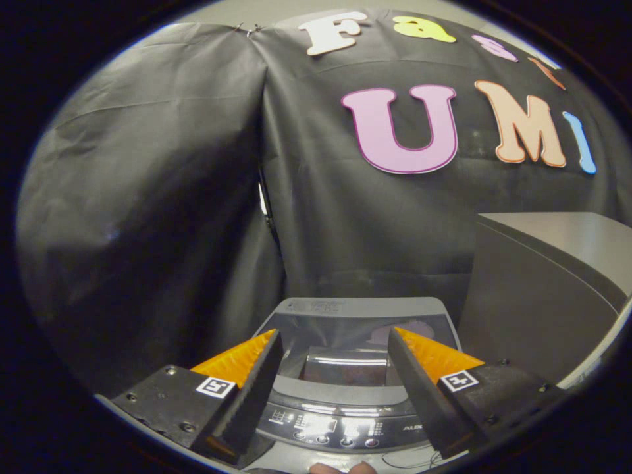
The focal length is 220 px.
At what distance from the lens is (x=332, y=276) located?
59.2 centimetres

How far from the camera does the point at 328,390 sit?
0.767 ft

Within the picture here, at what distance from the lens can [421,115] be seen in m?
0.400

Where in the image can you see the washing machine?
(358, 368)

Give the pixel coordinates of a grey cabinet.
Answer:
(542,289)

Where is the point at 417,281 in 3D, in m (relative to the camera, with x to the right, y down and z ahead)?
(0.269, 0.136, 0.522)

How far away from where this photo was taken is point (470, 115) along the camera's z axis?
0.343 m

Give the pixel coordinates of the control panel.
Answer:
(338, 421)

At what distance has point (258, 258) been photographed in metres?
0.555

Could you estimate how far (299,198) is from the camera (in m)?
0.553

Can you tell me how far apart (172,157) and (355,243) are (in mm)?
482

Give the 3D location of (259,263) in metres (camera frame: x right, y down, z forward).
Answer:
(-0.151, 0.080, 0.557)

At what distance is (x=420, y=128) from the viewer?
1.359 feet

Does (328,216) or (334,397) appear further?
(328,216)

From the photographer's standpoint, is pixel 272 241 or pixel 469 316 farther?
pixel 272 241

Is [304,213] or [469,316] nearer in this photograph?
[469,316]

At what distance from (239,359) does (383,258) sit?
19.33 inches

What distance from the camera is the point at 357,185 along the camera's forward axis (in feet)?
1.689

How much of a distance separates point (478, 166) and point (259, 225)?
0.594m
